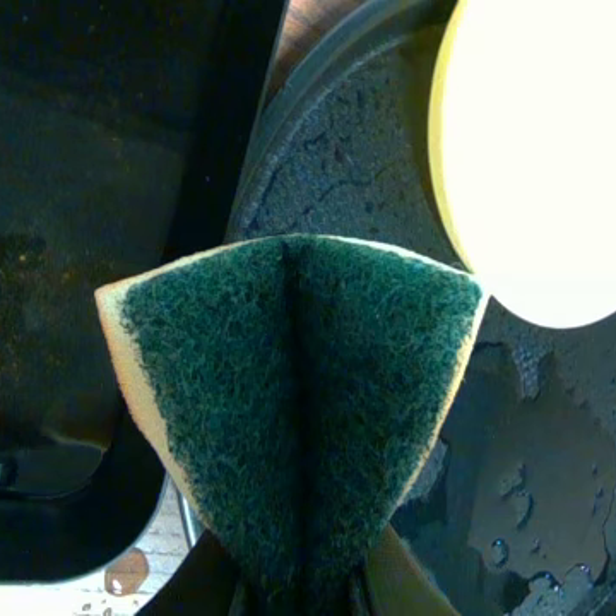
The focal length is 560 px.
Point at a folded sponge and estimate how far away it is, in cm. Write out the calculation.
Location: (293, 394)
Edge pixels: (204, 528), (319, 235)
Size in pixels = √((319 − 204)² + (528 − 235)²) = 315 px
Physical size ≈ 4.5 cm
Depth = focal length × physical size ÷ size in pixels = 560 × 4.5 ÷ 315 = 8.0 cm
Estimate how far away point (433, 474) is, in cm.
25.1
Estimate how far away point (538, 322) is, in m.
0.258
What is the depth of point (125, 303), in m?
0.072
